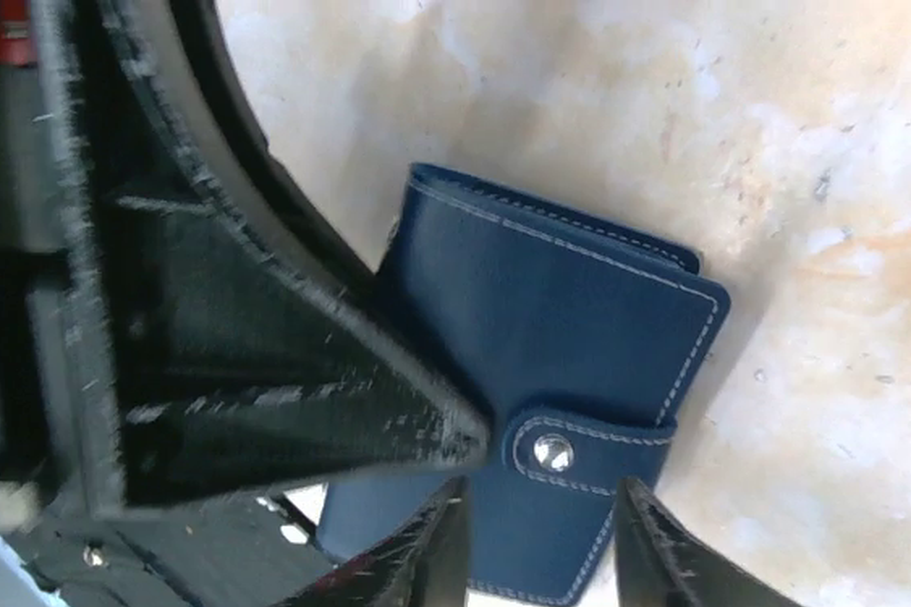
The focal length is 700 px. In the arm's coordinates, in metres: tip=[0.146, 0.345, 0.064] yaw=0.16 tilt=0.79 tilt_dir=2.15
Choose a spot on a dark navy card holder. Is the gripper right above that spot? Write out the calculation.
Dark navy card holder: at (559, 308)
Where the gripper would land: (582, 462)
Error right in the picture: about -0.003 m
Error up in the picture: about 0.038 m
Picture right, in the arm's axes = (cos(yaw), sin(yaw)) = (cos(0.16), sin(0.16)) = (0.987, 0.159)
Picture up, in the arm's axes = (-sin(yaw), cos(yaw)) = (-0.159, 0.987)
Move = error right * picture right + error up * picture up = -0.003 * (0.987, 0.159) + 0.038 * (-0.159, 0.987) = (-0.009, 0.037) m
Target = tip + move = (0.146, 0.345) + (-0.009, 0.037) = (0.137, 0.382) m
Length of the move = sqrt((-0.009)^2 + 0.037^2) = 0.038 m
Lined up (within 0.02 m)? 0.038 >= 0.02, so no
